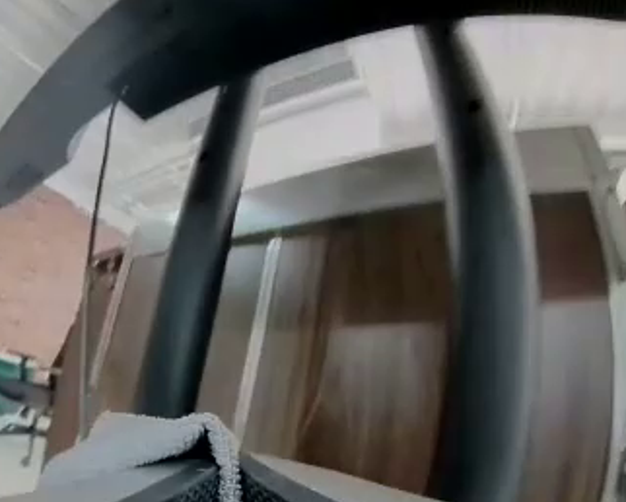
depth from camera for the spot at column 113, row 57
A: 0.31 metres B: 0.16 metres C: 0.60 metres
B: 0.16 metres

depth from camera for the spot at column 333, row 271
A: 0.81 metres B: 0.34 metres C: 0.53 metres
B: 0.34 metres

depth from camera for the spot at column 477, row 333
A: 0.07 metres B: 0.03 metres C: 0.14 metres D: 0.30 metres
C: 0.14 metres

depth from camera for the spot at column 24, row 251
A: 2.41 metres B: 1.55 metres
A: 2.41 metres

depth from camera for the spot at column 300, row 320
A: 1.02 metres B: 0.19 metres C: 0.58 metres D: 0.33 metres
D: 0.33 metres

